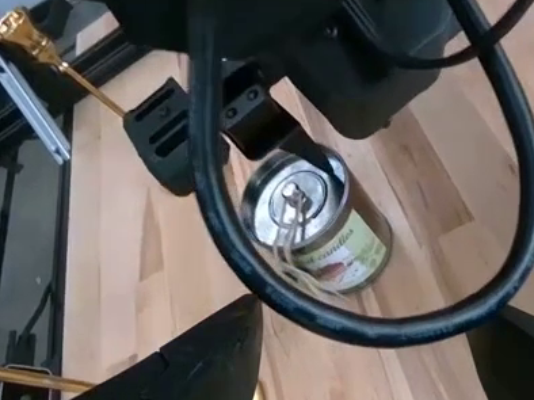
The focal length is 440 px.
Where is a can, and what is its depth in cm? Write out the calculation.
Pixel: (297, 201)
Edge pixels: (290, 248), (357, 181)
Size in the image = √((357 - 290)² + (248 - 181)²) = 95 px
True size ≈ 5.8 cm
Distance = focal length × true size / size in the image = 440 × 5.8 / 95 = 26.9 cm
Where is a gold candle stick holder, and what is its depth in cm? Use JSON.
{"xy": [16, 31], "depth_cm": 30.8}
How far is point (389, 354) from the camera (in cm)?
29.6
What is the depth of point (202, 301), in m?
0.383
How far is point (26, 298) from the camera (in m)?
1.900
